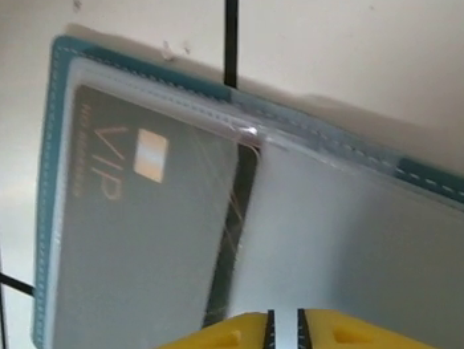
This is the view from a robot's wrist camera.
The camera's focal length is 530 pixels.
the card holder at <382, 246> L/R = Right
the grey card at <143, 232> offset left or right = 3.7 centimeters to the left
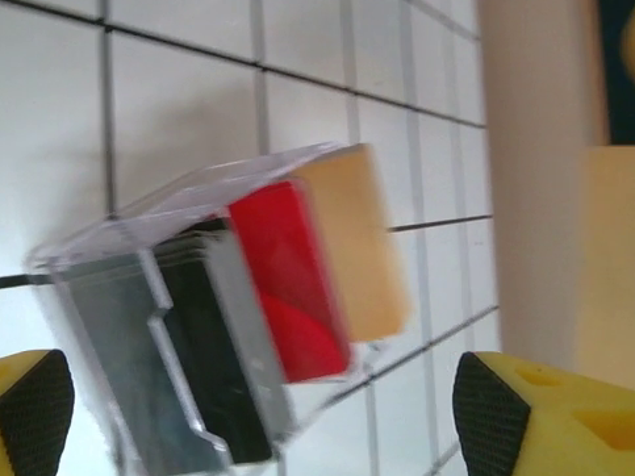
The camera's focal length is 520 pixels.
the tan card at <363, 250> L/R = Right
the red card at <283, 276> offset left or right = 0.9 centimeters to the right
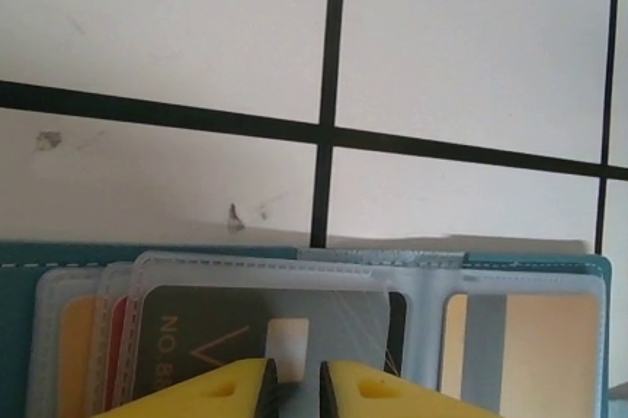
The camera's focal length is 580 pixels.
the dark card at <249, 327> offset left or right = 0.8 centimeters to the left
